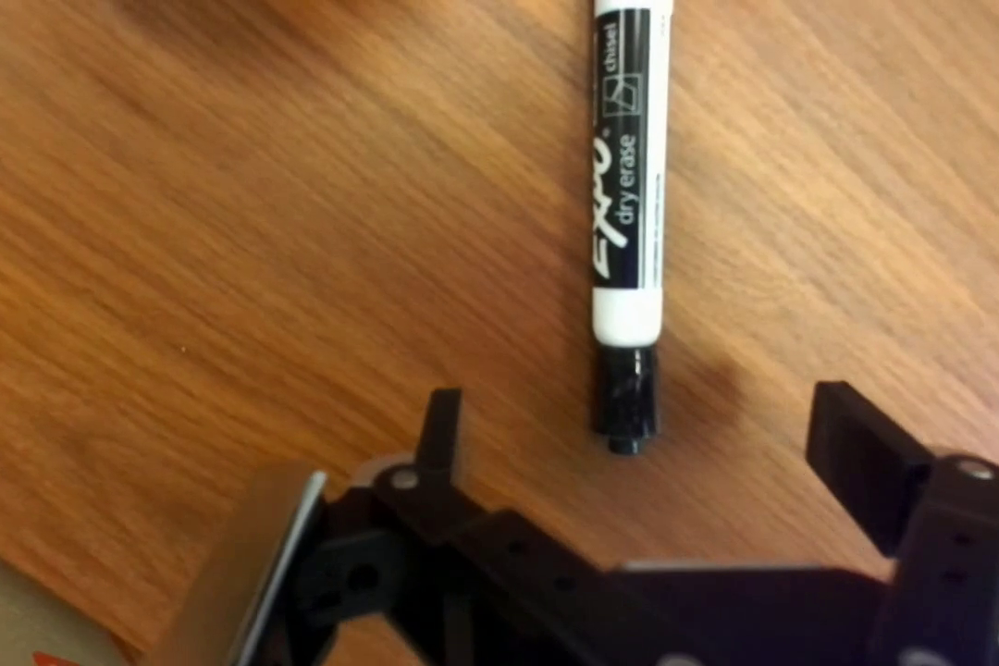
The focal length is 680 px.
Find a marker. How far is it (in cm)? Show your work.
Pixel: (628, 399)
Opposite edges: (593, 226), (662, 227)
Span in the image = √((662 - 593)² + (227 - 226)²) = 69 px
True span ≈ 1.7 cm
Depth = focal length × true span / span in the image = 680 × 1.7 / 69 = 16.8 cm
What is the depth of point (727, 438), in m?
0.19
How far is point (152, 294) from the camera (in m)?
0.18
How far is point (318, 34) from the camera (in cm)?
17.1
